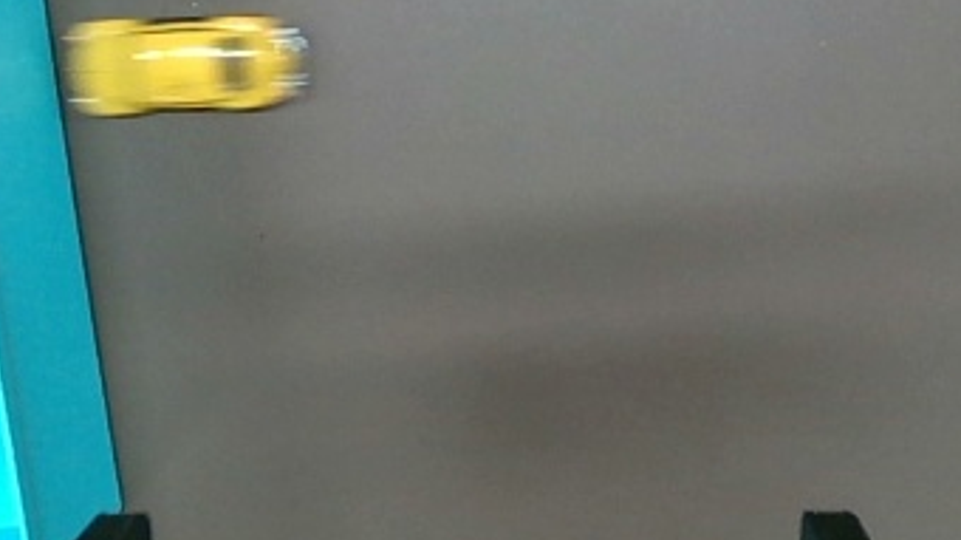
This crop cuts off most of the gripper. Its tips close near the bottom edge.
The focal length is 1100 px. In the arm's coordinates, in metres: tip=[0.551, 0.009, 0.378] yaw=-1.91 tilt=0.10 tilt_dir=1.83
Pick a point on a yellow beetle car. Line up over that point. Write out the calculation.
Yellow beetle car: at (238, 63)
Going straight down, the gripper lands at: (597, 133)
Offset right in the picture ≈ -0.178 m
Offset up in the picture ≈ 0.037 m
Picture right, in the arm's axes = (cos(yaw), sin(yaw)) = (cos(-1.91), sin(-1.91)) = (-0.333, -0.943)
Picture up, in the arm's axes = (-sin(yaw), cos(yaw)) = (0.943, -0.333)
Move = offset right × picture right + offset up × picture up = -0.178 × (-0.333, -0.943) + 0.037 × (0.943, -0.333) = (0.094, 0.156) m
New position = tip + move = (0.551, 0.009) + (0.094, 0.156) = (0.645, 0.165) m
Distance to move = √(0.094² + 0.156²) = 0.182 m
Lined up already (within 0.02 m)? 0.182 ≥ 0.02, so no
